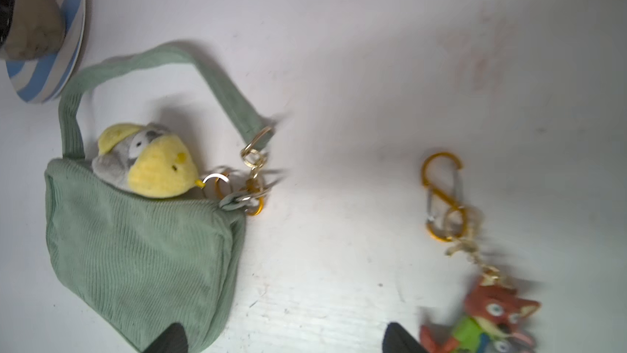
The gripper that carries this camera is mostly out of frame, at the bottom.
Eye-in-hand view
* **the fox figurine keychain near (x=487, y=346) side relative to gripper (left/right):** right
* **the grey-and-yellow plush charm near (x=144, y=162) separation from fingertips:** 6 inches
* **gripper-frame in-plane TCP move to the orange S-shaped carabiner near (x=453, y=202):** 4 inches to the right and 1 inch up
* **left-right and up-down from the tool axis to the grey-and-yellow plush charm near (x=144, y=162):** 4 inches to the left and 1 inch up
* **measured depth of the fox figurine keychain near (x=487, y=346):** 5 inches
